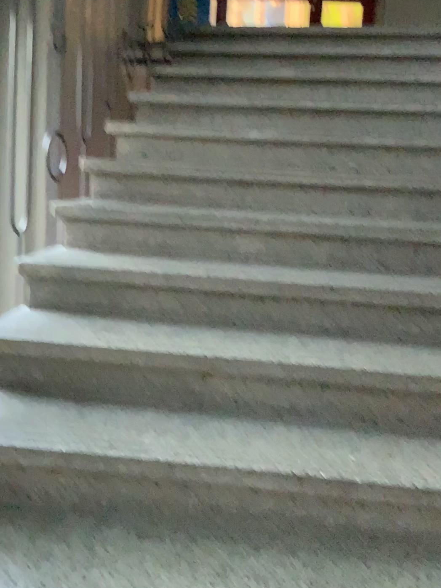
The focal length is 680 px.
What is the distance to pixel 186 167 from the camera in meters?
2.82

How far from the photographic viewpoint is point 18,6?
107 inches

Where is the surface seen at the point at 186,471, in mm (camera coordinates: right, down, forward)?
(-77, 397, 1521)

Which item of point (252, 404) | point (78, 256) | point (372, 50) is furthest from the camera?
point (372, 50)

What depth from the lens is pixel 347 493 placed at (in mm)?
1483

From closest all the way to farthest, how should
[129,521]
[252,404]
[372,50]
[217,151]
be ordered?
[129,521] < [252,404] < [217,151] < [372,50]

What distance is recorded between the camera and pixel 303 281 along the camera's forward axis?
2.13 metres

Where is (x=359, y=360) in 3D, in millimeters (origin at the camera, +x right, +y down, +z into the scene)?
(378, 180, 1851)

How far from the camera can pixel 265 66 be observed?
3604mm

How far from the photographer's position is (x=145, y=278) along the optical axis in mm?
2066

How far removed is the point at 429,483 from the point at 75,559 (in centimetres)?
78

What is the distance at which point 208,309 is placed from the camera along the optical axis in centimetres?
204

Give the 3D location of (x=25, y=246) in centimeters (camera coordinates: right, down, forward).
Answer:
(-70, -17, 240)

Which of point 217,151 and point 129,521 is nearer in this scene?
point 129,521

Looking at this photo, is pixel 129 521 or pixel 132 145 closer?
pixel 129 521

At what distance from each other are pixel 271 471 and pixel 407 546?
1.09 feet

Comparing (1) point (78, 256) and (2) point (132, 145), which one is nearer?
(1) point (78, 256)

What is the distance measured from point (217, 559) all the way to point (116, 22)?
93.3 inches

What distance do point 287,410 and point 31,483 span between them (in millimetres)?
662

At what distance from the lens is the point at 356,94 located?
10.5ft

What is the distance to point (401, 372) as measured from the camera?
176 cm

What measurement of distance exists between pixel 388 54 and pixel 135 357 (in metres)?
2.65

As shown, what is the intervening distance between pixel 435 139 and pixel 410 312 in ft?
3.91
